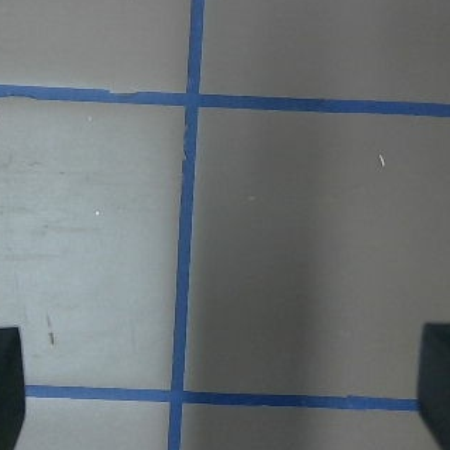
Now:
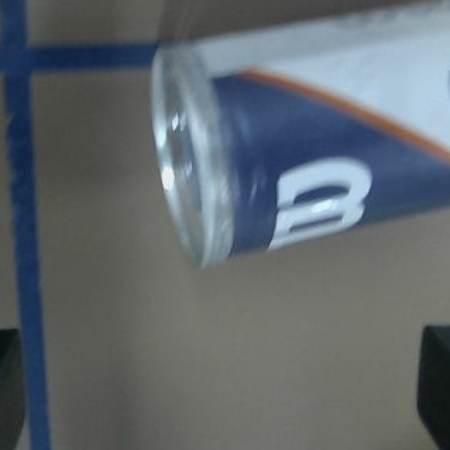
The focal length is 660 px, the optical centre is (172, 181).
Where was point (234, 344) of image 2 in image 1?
[300, 283]
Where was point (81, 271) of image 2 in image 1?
[213, 218]
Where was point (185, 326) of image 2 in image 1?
[270, 264]
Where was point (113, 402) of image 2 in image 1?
[224, 311]
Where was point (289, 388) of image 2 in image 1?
[336, 324]
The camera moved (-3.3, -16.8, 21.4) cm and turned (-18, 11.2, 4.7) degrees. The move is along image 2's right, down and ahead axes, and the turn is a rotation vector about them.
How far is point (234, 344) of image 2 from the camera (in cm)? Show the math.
In image 1: (300, 283)
Lens distortion: small
Corrected for the turn = (300, 283) rotated by (18, -11.2, -4.7) degrees = (168, 68)
Parallax in y = 68 - 344 = -276 px
Pixels from centre = 68 - 181 = -113 px
Depth = (focal length × move down - pixels from centre × move ahead) / parallax = (660 × (-16.8) - (-113) × 21.4) / (-276) = (-11088 - (-2418.2)) / (-276) = -8669.8 / (-276) = 31.4 cm
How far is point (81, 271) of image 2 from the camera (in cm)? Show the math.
In image 1: (213, 218)
Lens distortion: small
Corrected for the turn = (213, 218) rotated by (18, -11.2, -4.7) degrees = (76, 8)
Parallax in y = 8 - 271 = -263 px
Pixels from centre = 8 - 181 = -173 px
Depth = (focal length × move down - pixels from centre × move ahead) / parallax = (660 × (-16.8) - (-173) × 21.4) / (-263) = (-11088 - (-3702.2)) / (-263) = -7385.8 / (-263) = 28.1 cm
